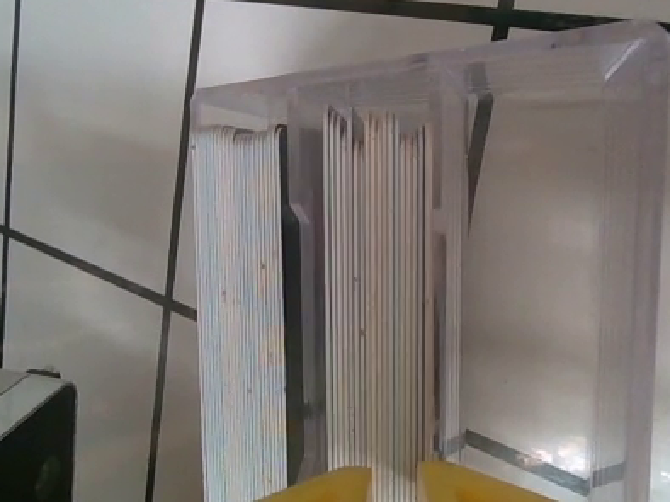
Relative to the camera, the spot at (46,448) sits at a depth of sixteen centimetres.
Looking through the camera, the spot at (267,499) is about eight centimetres away.
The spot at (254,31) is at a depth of nineteen centimetres.
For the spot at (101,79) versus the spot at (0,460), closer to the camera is the spot at (0,460).
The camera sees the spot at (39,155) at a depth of twenty-six centimetres.
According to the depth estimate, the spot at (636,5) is thirteen centimetres from the camera.
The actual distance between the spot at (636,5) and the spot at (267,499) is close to twelve centimetres.
